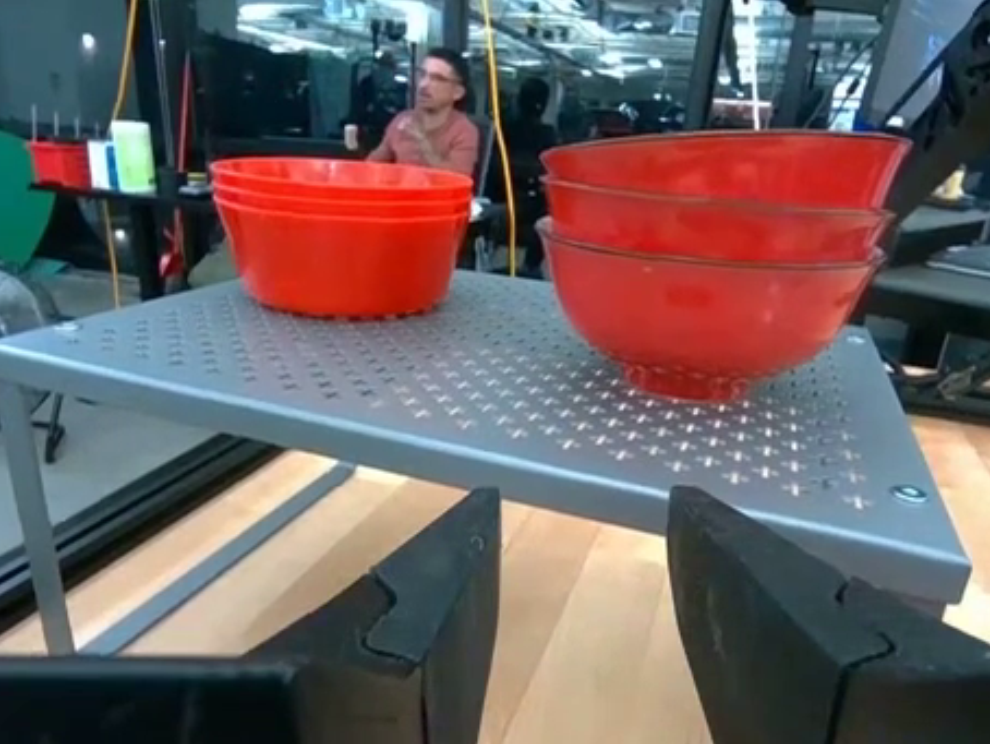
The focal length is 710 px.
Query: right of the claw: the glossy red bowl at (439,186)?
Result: No
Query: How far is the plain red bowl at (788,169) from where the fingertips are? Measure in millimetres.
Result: Roughly 138 mm
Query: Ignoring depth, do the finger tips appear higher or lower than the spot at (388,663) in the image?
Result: Higher
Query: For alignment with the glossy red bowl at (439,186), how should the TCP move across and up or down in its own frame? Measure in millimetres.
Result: 54 mm to the left, then 33 mm up
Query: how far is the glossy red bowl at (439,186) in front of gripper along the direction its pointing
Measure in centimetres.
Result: Roughly 27.2 cm
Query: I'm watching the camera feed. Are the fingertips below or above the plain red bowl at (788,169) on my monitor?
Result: Below
